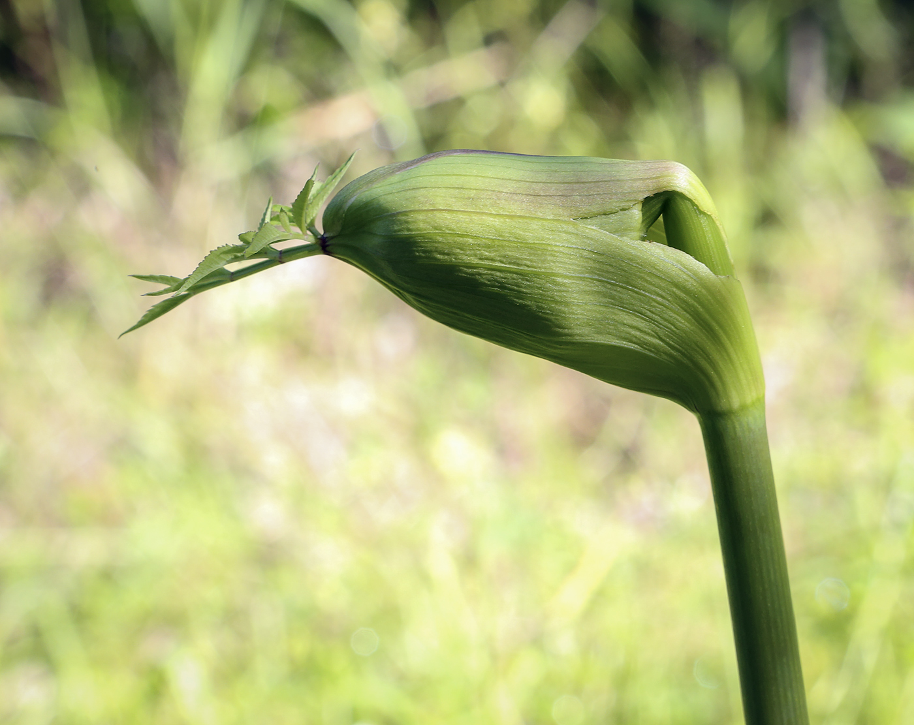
| the green bract sheath @ [563, 264] observed depth | 20.9 cm |
| the leaf @ [324, 194] breadth | 0.5 cm |
| the leaf @ [324, 194] camera depth | 21.4 cm |
